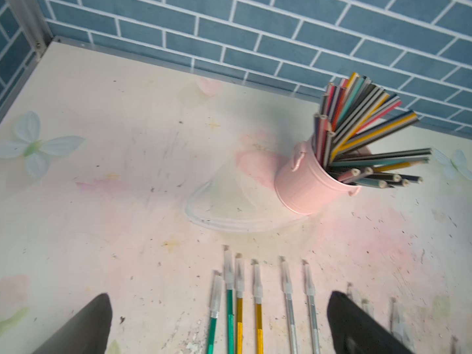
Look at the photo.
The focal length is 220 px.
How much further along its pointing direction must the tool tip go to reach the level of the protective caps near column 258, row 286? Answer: Roughly 14.1 centimeters.
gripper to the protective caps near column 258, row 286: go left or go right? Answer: Right, no doubt.
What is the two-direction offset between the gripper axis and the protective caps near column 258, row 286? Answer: Go 5.4 centimeters to the right and 18.2 centimeters down.
